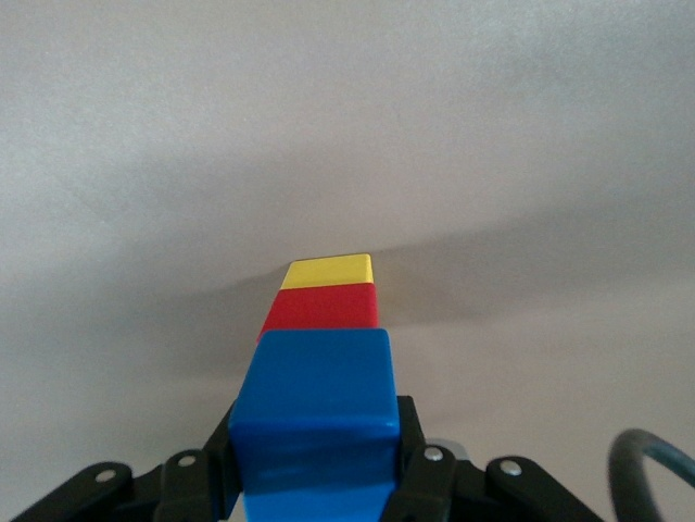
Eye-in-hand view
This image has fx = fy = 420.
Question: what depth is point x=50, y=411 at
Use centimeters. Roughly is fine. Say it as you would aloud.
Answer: Thirty-one centimetres

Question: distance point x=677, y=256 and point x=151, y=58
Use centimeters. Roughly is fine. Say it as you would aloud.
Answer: Thirty-two centimetres

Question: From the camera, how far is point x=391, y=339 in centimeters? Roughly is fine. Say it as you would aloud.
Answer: Twenty-eight centimetres

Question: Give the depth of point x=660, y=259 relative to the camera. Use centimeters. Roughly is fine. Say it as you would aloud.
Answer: Twenty-five centimetres

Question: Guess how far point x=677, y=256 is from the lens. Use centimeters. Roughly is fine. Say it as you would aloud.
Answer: Twenty-five centimetres

